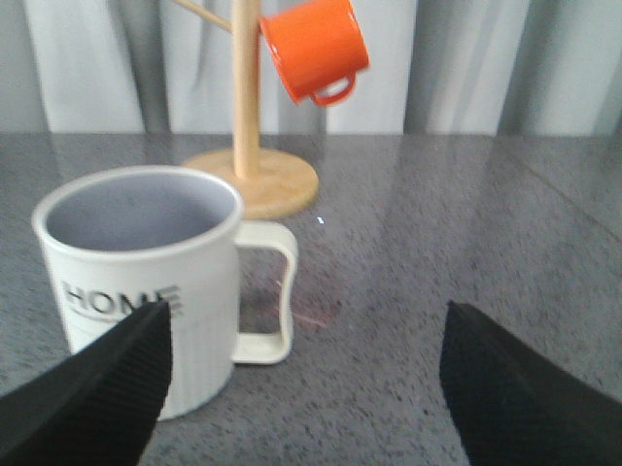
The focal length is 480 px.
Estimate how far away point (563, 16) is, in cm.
56.1
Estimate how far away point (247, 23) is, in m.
0.369
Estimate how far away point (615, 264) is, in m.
0.359
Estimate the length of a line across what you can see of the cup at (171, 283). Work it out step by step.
Actual size ~ 10.2 cm
Endpoints: (61, 317), (296, 246)
Size in pixels = sqrt((296 - 61)**2 + (317 - 246)**2) = 245 px
